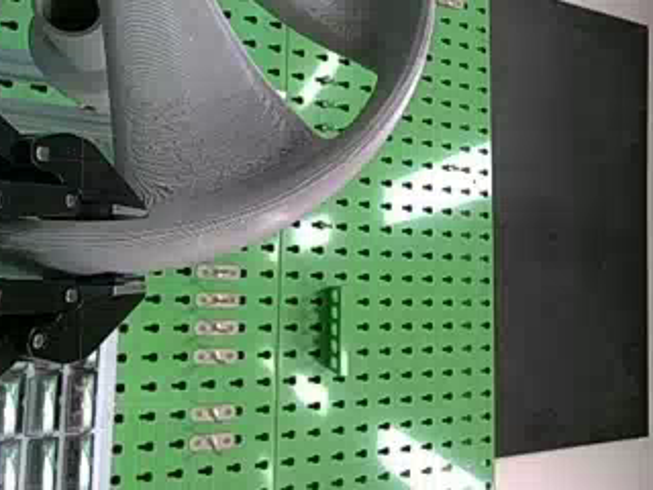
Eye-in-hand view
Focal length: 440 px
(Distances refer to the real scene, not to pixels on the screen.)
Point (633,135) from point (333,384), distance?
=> 117.9cm
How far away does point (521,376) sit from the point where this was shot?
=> 111.4cm
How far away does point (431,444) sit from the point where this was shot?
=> 92.1cm
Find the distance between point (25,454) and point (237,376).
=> 33.4cm
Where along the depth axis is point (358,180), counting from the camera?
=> 92.0cm
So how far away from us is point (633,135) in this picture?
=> 131.7cm
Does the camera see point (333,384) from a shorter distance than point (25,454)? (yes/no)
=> no
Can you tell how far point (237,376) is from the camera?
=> 80.0cm
